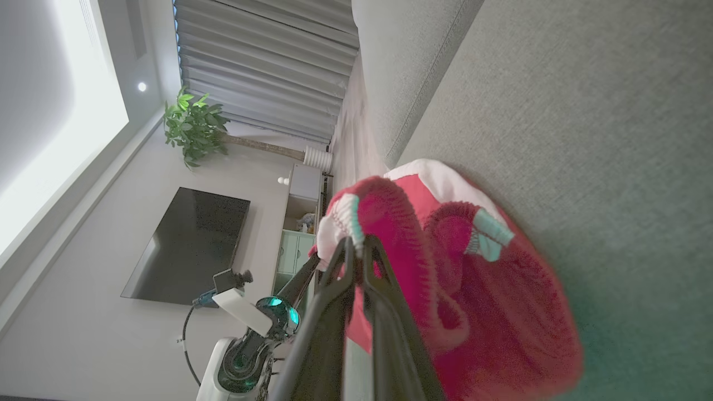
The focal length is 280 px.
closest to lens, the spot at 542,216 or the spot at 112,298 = spot at 542,216
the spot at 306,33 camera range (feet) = 10
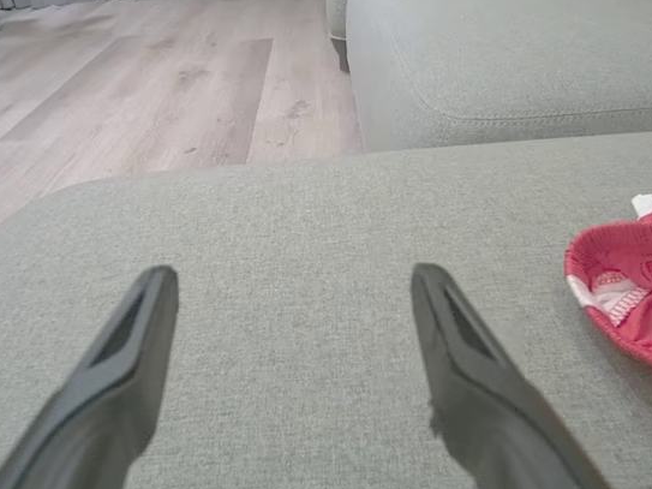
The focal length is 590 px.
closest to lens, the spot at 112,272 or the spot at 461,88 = spot at 112,272
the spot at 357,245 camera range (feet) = 1
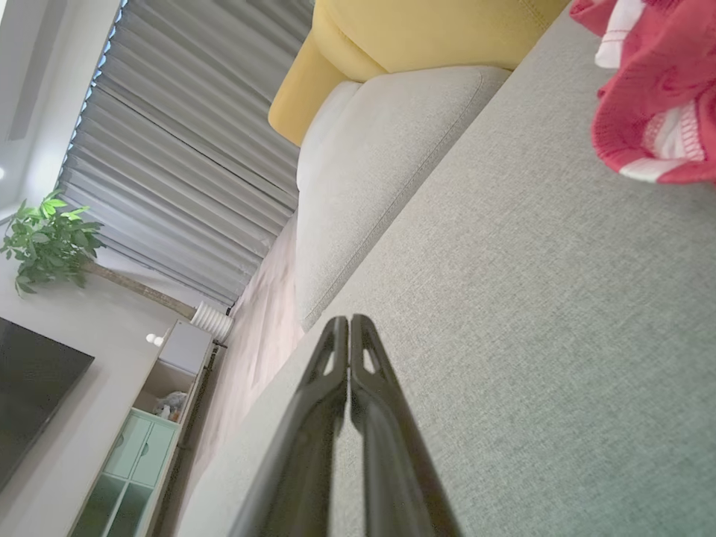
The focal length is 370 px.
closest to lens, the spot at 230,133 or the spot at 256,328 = spot at 256,328
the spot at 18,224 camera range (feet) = 9
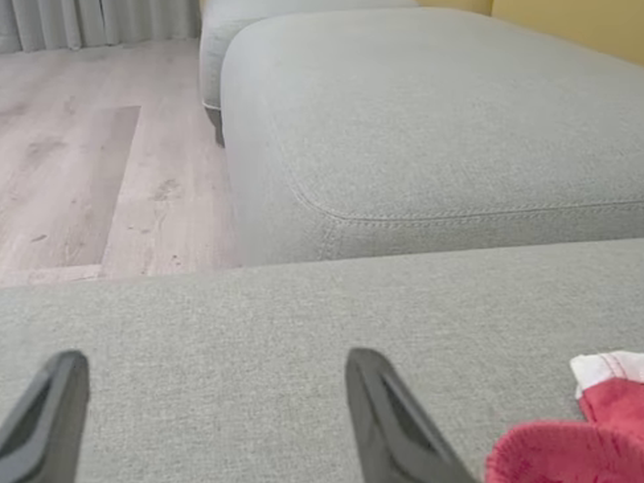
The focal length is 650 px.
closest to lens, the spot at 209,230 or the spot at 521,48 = spot at 521,48
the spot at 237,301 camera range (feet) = 1
